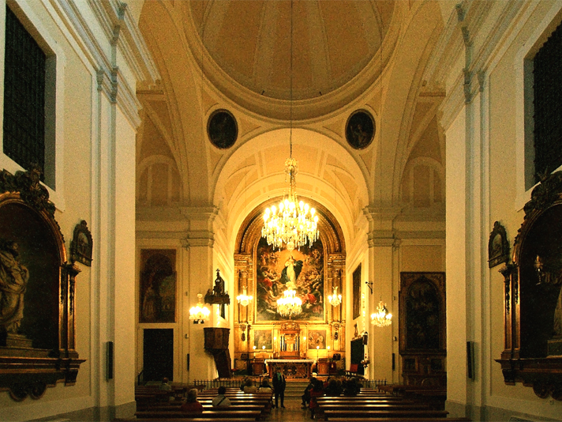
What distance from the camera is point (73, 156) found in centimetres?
774

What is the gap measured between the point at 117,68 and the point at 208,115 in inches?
369

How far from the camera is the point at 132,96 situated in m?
10.00

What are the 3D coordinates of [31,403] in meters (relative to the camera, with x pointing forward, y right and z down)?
(6.20, -2.31, 1.79)

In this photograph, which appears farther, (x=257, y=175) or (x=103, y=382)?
(x=257, y=175)

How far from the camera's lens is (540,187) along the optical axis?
20.5ft

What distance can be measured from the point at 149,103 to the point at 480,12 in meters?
10.7

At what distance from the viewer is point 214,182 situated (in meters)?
19.4

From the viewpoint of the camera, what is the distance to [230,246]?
28.6m

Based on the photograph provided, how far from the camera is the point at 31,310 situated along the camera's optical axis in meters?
6.56

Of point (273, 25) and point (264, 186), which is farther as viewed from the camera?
point (264, 186)

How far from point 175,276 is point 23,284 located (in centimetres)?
1338

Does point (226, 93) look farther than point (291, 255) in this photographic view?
No

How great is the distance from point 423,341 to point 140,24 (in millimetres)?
11474

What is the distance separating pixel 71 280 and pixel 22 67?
7.45 feet

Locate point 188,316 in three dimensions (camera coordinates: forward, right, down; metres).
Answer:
(19.25, -2.68, 3.05)

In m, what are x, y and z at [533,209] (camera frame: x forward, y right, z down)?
(6.40, 2.45, -0.02)

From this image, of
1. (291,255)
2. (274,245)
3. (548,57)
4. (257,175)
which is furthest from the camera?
(291,255)

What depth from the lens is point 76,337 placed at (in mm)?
7626

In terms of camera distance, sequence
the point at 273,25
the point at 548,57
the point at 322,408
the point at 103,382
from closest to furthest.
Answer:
the point at 548,57 → the point at 103,382 → the point at 322,408 → the point at 273,25

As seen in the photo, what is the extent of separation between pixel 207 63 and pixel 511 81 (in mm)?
11357

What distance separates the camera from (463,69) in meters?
9.17

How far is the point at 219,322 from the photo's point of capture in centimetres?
2254
